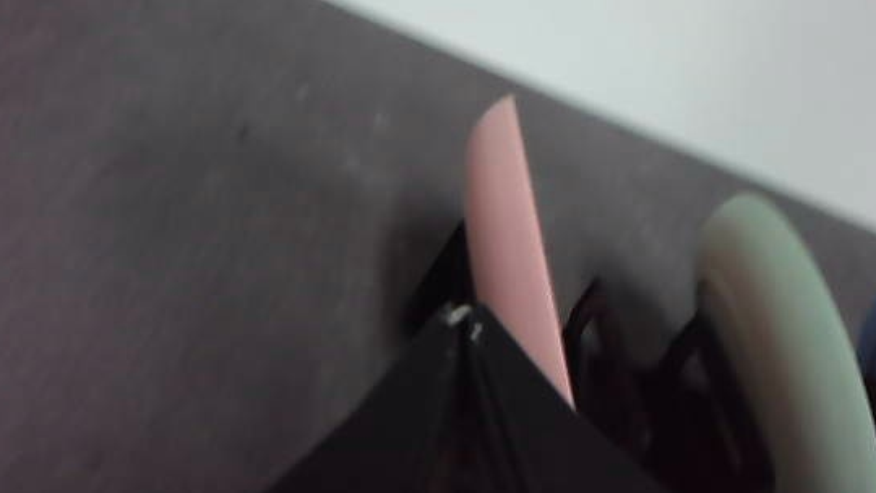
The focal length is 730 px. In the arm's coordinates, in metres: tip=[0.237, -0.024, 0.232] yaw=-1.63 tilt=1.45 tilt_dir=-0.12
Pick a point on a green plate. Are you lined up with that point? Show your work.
Green plate: at (792, 365)
Going straight down, the gripper lands: below the picture
Offset right in the picture ≈ 0.187 m
Offset up in the picture ≈ 0.139 m
Picture right, in the arm's axes = (cos(yaw), sin(yaw)) = (cos(-1.63), sin(-1.63)) = (-0.059, -0.998)
Picture up, in the arm's axes = (-sin(yaw), cos(yaw)) = (0.998, -0.059)
Move = offset right × picture right + offset up × picture up = 0.187 × (-0.059, -0.998) + 0.139 × (0.998, -0.059) = (0.128, -0.195) m
Target = tip + move = (0.237, -0.024) + (0.128, -0.195) = (0.365, -0.219) m
Distance to move = √(0.128² + (-0.195)²) = 0.233 m
Lined up (within 0.02 m)? 0.233 ≥ 0.02, so no
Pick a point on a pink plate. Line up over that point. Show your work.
Pink plate: at (515, 240)
Going straight down, the gripper lands: below the picture
Offset right in the picture ≈ 0.047 m
Offset up in the picture ≈ 0.125 m
Picture right, in the arm's axes = (cos(yaw), sin(yaw)) = (cos(-1.63), sin(-1.63)) = (-0.059, -0.998)
Picture up, in the arm's axes = (-sin(yaw), cos(yaw)) = (0.998, -0.059)
Move = offset right × picture right + offset up × picture up = 0.047 × (-0.059, -0.998) + 0.125 × (0.998, -0.059) = (0.122, -0.054) m
Target = tip + move = (0.237, -0.024) + (0.122, -0.054) = (0.359, -0.078) m
Distance to move = √(0.122² + (-0.054)²) = 0.133 m
Already lined up (within 0.02 m)? 0.133 ≥ 0.02, so no
